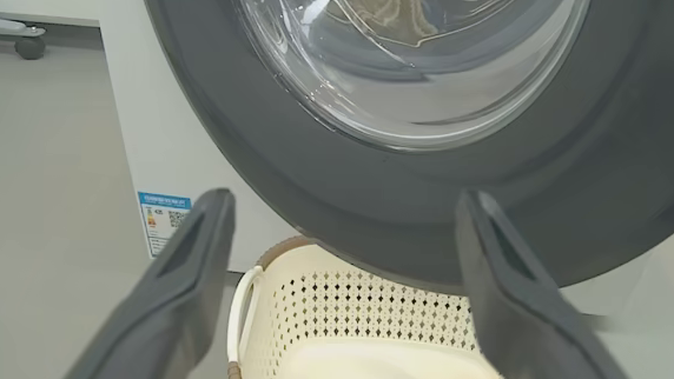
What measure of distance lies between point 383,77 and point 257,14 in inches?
5.35

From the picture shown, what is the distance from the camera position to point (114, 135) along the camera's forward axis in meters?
1.072

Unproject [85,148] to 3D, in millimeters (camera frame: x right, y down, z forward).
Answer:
(-451, -73, 1034)

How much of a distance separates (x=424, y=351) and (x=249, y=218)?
0.252m

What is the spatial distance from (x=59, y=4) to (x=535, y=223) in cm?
129.4

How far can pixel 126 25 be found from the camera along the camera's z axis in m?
0.552

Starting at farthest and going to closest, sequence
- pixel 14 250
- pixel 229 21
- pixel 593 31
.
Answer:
1. pixel 14 250
2. pixel 229 21
3. pixel 593 31

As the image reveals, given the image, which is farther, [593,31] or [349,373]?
[349,373]

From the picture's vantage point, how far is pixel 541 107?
1.079 ft

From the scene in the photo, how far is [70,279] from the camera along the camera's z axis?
0.779m

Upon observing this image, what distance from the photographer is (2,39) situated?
139.4 centimetres

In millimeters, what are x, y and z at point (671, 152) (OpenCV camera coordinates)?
(161, -17, 272)

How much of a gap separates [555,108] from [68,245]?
2.403ft

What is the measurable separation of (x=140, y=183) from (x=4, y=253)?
292 millimetres

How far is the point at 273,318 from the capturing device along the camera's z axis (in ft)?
2.057

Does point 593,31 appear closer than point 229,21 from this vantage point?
Yes

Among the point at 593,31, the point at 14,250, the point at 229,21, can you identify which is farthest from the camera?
the point at 14,250

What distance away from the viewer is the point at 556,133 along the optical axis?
32.1 cm

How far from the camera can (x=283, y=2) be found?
527mm

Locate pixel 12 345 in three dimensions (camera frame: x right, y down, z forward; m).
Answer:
(-0.381, 0.183, 0.697)

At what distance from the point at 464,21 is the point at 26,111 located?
37.78 inches

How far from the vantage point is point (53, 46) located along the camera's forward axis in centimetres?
141.1

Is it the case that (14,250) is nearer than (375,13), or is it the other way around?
(375,13)
